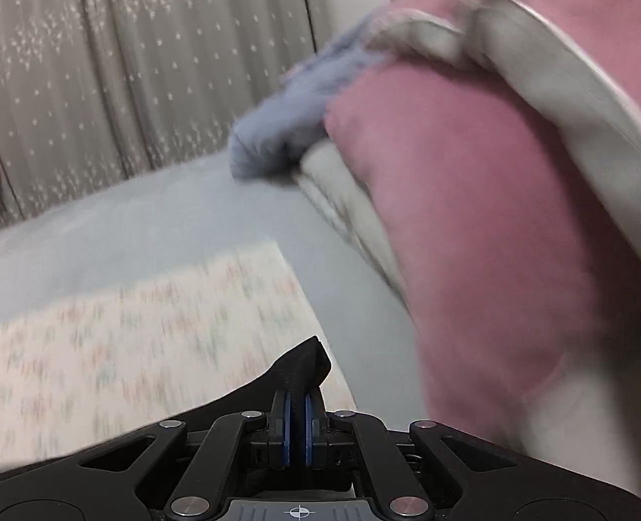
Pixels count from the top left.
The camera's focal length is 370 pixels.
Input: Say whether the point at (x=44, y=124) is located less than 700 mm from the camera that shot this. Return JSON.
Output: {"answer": false}
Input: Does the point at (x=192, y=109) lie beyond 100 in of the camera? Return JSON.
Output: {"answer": false}
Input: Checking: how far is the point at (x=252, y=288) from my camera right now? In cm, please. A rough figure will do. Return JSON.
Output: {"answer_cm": 45}
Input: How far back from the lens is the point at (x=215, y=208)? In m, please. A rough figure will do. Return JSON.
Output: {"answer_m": 0.73}
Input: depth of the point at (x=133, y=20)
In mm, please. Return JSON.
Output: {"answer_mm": 1572}
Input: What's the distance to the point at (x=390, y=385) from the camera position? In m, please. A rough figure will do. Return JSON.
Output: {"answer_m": 0.30}
